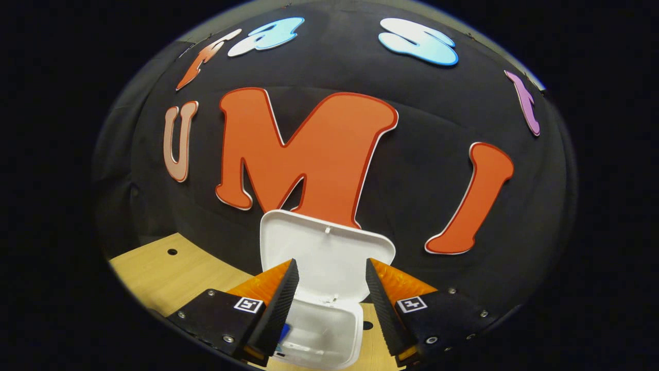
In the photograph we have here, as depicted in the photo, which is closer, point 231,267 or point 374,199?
point 374,199

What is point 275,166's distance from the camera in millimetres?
273

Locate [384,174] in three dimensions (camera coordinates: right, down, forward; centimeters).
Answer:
(8.6, -2.7, 25.6)

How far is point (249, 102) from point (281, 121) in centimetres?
8.5

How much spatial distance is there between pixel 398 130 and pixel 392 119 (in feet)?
0.070

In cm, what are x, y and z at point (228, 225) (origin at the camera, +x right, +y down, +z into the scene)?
(-27.2, 10.8, 37.1)

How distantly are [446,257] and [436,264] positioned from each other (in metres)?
0.032

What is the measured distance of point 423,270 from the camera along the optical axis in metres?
0.319

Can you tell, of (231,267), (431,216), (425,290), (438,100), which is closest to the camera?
(425,290)

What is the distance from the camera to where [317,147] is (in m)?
0.251

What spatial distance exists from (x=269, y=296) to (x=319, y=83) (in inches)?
12.16

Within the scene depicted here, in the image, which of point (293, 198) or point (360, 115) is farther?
point (293, 198)

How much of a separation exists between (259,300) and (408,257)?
0.337 m

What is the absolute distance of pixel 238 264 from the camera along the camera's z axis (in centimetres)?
46.5

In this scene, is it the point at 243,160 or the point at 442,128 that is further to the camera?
the point at 243,160

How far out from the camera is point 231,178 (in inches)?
11.92

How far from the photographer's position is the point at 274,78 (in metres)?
0.223

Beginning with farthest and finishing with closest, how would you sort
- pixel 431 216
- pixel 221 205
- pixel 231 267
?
pixel 231 267 > pixel 221 205 > pixel 431 216

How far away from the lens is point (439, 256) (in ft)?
0.971

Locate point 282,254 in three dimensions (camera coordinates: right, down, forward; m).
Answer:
(-0.069, 0.106, 0.215)

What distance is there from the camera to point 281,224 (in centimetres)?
19.7

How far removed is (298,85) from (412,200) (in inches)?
11.82

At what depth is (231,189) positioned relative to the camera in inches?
12.36
